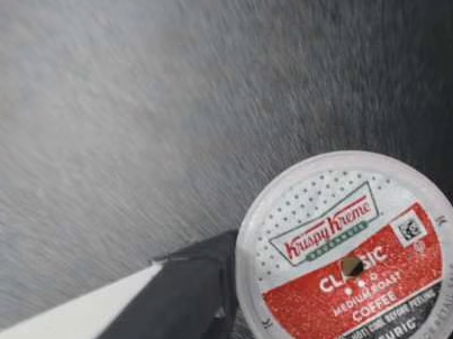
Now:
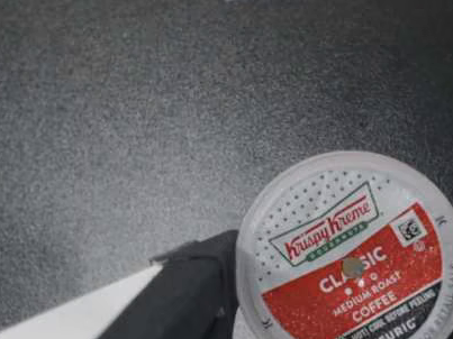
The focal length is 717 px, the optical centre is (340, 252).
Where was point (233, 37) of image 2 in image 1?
out of view
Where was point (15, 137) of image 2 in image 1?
out of view
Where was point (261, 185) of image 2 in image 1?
[191, 87]
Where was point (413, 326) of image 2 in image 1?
moved
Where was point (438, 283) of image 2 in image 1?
moved
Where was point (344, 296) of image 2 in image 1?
moved
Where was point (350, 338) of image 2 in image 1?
moved
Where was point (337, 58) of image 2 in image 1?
out of view
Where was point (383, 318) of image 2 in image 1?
moved
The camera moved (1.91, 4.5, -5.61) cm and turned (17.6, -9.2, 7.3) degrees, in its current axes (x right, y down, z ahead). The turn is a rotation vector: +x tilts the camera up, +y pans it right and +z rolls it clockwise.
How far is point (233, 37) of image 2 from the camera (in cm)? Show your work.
Same point in image 1: out of view, so can't triangulate
Depth by eye ≈ 28.0 cm
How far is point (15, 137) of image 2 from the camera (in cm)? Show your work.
Same point in image 1: out of view, so can't triangulate
Depth by eye ≈ 29.6 cm
